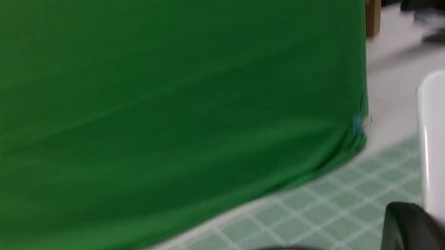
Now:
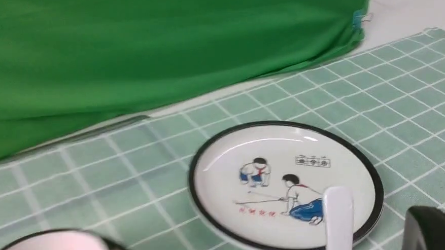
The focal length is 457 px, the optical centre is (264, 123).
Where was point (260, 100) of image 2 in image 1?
[262, 222]
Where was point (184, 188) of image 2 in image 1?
out of view
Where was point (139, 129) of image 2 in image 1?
out of view
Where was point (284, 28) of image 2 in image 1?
[281, 144]
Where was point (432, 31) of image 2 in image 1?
hidden
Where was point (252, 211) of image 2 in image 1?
out of view
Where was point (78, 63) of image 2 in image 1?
[71, 211]
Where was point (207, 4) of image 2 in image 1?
[198, 135]
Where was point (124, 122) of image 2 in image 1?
out of view
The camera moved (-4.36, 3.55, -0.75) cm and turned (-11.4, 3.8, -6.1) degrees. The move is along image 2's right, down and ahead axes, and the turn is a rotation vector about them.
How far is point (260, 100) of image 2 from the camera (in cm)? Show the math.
In image 1: (262, 222)
Lens distortion: small
Without the rotation = (262, 222) rotated by (11.4, -3.8, 6.1) degrees = (226, 128)
Parallax in x = 226 - 260 = -34 px
Pixels from centre = 226 - 264 = -38 px
Depth = (focal length * move right - pixels from centre * move ahead) / parallax = (457 * (-4.36) - (-38) * (-0.75)) / (-34) = (-1992.52 - 28.5) / (-34) = -2021.02 / (-34) = 59.4 cm
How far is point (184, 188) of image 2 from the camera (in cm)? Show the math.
In image 1: out of view, so can't triangulate
Estimated depth ≈ 45.7 cm
